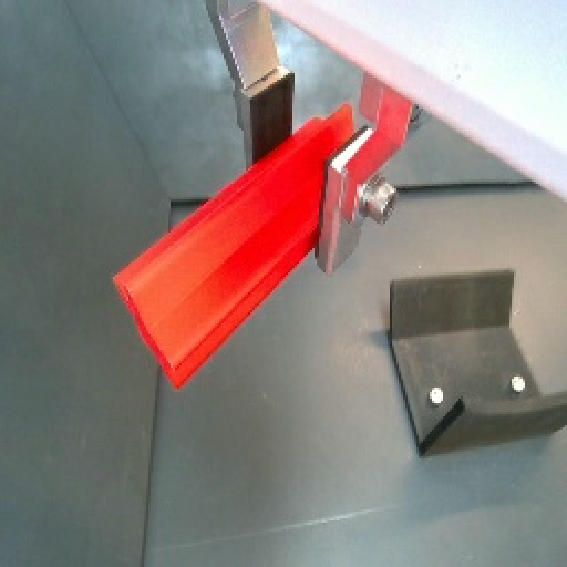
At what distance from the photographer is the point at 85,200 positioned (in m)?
0.281

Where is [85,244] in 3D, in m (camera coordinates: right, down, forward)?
(-0.148, -0.024, 0.267)

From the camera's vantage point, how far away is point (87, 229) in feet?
0.897

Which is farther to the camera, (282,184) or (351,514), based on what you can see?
(351,514)

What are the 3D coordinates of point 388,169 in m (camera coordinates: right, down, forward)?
(0.130, -0.101, 0.401)

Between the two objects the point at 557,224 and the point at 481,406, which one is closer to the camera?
the point at 481,406

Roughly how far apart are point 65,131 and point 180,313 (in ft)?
0.817

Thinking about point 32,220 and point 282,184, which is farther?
point 32,220

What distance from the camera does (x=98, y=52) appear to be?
1.139ft

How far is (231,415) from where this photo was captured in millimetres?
280

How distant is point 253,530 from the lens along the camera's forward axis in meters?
0.243

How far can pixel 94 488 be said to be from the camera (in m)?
0.215

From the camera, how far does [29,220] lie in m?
0.236

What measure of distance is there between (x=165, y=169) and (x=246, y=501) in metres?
0.261

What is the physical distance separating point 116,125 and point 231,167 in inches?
4.64

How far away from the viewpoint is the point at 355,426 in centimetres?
28.1

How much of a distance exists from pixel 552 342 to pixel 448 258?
110mm

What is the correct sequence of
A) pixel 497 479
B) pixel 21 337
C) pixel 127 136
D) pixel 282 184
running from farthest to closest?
pixel 127 136
pixel 497 479
pixel 21 337
pixel 282 184

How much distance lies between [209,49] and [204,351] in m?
0.321

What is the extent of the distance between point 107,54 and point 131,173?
0.325 feet

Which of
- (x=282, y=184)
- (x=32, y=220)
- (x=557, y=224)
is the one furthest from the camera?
(x=557, y=224)

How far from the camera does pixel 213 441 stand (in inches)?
10.61

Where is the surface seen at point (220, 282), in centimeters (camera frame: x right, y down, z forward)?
(-1.9, -0.1, 11.8)
